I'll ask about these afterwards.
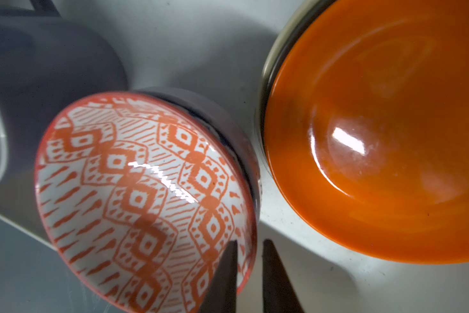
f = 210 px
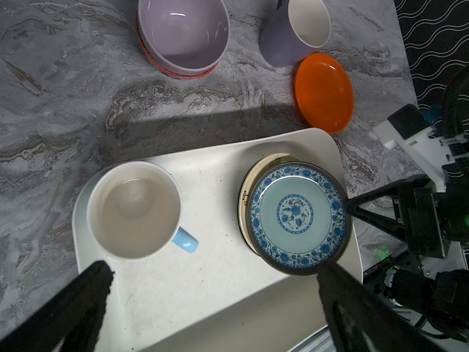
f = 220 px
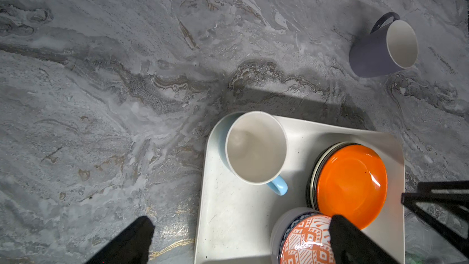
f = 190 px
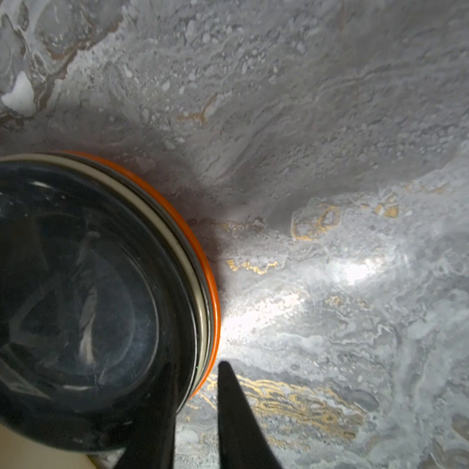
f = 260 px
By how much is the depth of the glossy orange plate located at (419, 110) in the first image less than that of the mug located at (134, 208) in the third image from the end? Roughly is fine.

7 in

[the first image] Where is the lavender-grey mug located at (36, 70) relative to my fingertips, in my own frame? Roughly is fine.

Left 4 in / up 3 in / forward 2 in

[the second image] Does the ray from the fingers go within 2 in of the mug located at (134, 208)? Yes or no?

No

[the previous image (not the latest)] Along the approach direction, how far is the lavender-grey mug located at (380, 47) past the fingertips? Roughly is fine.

12 in

